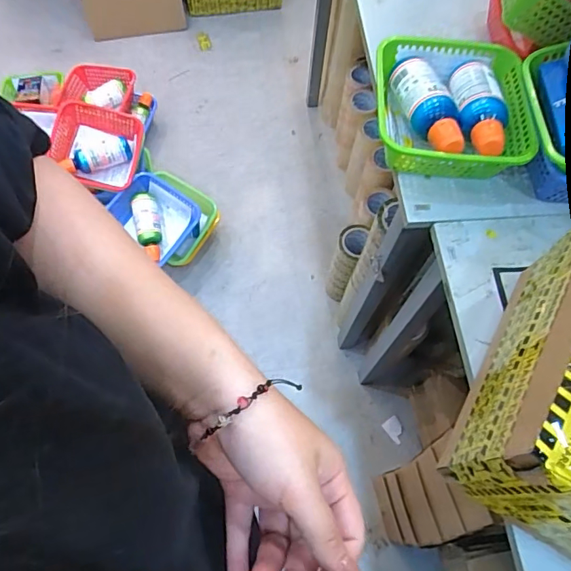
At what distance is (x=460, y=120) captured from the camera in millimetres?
697

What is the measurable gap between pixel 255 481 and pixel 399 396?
114.6cm

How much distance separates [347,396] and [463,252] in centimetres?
77.3

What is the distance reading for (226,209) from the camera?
158.7cm

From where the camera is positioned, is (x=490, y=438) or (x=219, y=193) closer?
(x=490, y=438)

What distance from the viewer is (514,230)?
2.303 feet

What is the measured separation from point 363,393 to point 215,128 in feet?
3.511

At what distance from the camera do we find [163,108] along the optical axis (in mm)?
1725

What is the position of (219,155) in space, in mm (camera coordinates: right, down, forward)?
(-231, -455, 1670)

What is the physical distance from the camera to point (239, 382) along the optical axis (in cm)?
26.3

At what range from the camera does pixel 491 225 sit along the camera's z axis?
70.4 centimetres

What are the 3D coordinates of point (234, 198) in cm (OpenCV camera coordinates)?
(-17.4, -29.4, 161.6)

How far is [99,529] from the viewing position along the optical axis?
0.509ft

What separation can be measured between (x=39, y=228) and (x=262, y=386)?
158 millimetres

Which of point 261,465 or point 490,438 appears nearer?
point 261,465

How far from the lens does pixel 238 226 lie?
5.097ft

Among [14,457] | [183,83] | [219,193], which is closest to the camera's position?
[14,457]

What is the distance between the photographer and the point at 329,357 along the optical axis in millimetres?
1406

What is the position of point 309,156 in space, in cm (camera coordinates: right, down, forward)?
(8.5, -45.7, 169.4)

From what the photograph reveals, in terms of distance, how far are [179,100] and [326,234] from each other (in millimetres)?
770

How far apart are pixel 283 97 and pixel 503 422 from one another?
164.4 cm

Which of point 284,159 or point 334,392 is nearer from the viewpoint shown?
point 334,392

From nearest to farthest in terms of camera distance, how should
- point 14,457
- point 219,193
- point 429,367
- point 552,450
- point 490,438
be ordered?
point 14,457 < point 552,450 < point 490,438 < point 429,367 < point 219,193
